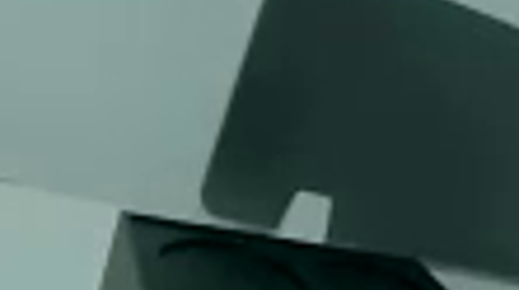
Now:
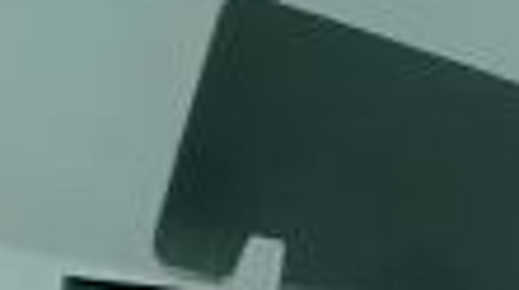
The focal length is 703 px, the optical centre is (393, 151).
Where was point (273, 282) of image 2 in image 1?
[322, 235]
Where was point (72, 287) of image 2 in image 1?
[129, 222]
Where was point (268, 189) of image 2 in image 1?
[317, 145]
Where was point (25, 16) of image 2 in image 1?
out of view
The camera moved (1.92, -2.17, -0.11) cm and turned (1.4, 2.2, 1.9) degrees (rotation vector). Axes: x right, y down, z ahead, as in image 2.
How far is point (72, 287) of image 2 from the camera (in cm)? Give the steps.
In image 1: (129, 222)
Lens distortion: too large to triangulate
Depth ≈ 35.9 cm
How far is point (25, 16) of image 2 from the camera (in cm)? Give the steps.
In image 1: out of view, so can't triangulate
Depth ≈ 56.8 cm
